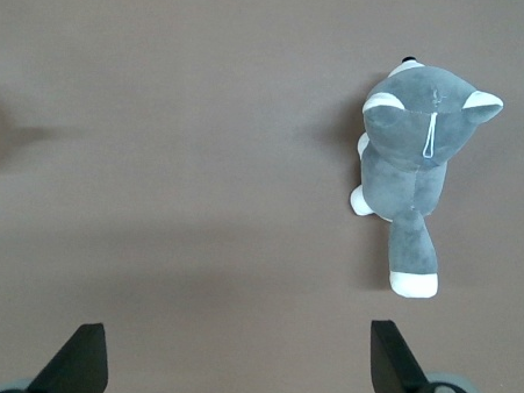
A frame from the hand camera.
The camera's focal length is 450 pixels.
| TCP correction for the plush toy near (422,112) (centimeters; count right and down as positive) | (+16.7, -8.0) |
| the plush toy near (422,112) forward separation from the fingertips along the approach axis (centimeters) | 29.4 |
